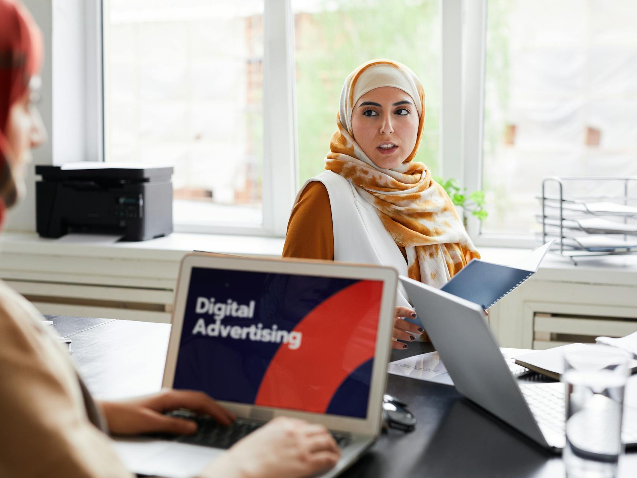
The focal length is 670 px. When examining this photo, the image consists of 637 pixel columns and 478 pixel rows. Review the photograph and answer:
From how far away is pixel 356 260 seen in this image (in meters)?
1.83

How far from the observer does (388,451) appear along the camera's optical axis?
2.91ft

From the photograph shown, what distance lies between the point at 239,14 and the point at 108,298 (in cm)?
144

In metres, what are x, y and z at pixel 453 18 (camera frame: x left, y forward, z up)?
(-0.57, 2.82, 0.93)

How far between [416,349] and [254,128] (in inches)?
80.6

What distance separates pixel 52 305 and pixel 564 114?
2.40m

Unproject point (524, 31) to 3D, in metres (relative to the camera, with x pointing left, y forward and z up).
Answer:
(-0.87, 2.79, 0.87)

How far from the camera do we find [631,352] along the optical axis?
1231 mm

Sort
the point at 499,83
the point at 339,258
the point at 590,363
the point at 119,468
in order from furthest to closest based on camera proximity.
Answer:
the point at 499,83
the point at 339,258
the point at 590,363
the point at 119,468

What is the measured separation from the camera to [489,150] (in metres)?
2.93

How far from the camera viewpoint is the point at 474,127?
2.89 m

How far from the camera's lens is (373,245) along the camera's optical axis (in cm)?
184

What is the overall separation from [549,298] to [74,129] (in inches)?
92.3

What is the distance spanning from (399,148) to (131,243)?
1455mm

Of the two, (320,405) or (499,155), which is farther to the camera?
(499,155)

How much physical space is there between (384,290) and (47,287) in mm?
2489

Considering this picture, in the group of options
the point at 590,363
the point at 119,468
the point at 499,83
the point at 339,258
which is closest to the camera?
the point at 119,468

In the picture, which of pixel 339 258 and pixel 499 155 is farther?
pixel 499 155

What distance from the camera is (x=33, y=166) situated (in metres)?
3.10

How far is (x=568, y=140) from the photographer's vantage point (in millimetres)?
2809

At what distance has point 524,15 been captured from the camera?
2.78 m

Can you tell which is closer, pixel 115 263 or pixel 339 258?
pixel 339 258

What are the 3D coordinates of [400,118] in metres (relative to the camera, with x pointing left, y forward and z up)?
(-0.23, 1.90, 0.34)
